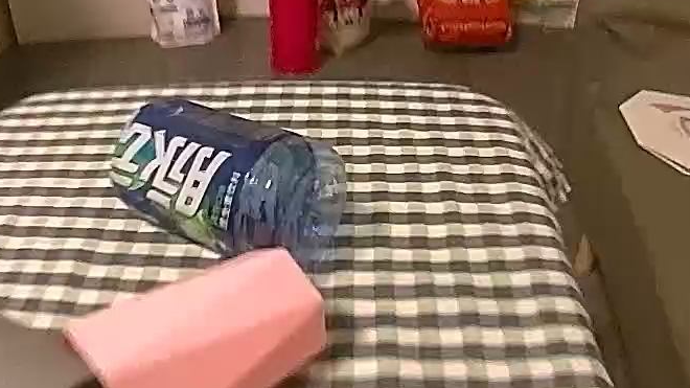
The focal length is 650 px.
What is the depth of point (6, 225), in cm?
37.1
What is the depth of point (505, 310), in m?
0.310
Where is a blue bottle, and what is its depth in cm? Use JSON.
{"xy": [231, 184], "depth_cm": 29.6}
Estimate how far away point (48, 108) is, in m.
0.477
